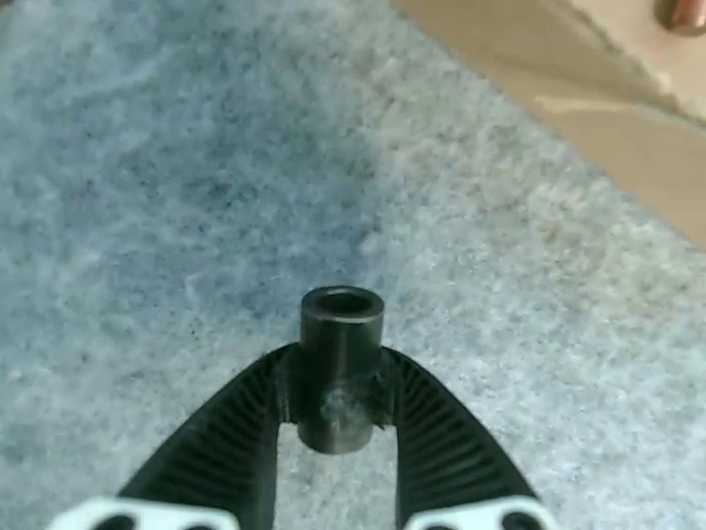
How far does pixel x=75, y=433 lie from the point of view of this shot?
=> 14 cm
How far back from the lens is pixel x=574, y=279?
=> 14 cm
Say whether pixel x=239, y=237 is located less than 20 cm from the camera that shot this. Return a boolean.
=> true
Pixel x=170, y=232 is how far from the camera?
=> 14 cm
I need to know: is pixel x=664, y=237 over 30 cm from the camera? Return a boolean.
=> false
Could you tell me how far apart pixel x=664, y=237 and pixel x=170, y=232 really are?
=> 14 cm
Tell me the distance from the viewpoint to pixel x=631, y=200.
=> 14 cm
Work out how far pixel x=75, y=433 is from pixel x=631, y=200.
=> 17 cm
